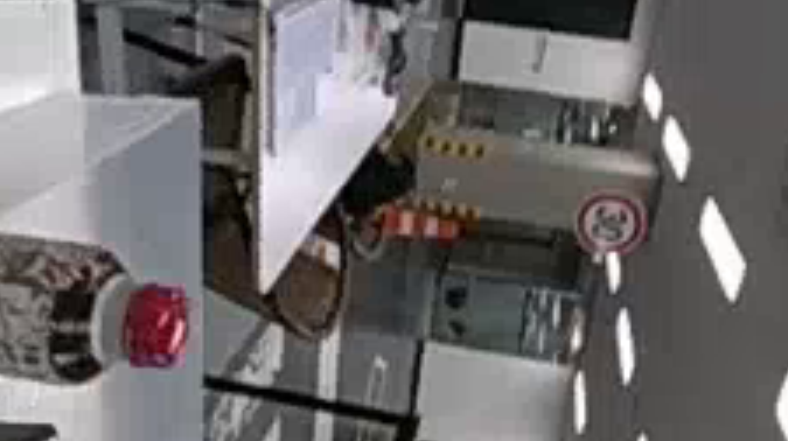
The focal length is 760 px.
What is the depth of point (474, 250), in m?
13.39
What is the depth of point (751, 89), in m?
5.57
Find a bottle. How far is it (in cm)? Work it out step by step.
Pixel: (26, 309)
Endpoints: (26, 376), (45, 241)
Size in the image = sqrt((45 - 26)**2 + (376 - 241)**2) = 136 px
Physical size ~ 6.0 cm
Distance from the camera = focal length * physical size / size in the image = 760 * 6.0 / 136 = 33.5 cm
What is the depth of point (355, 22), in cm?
161.5
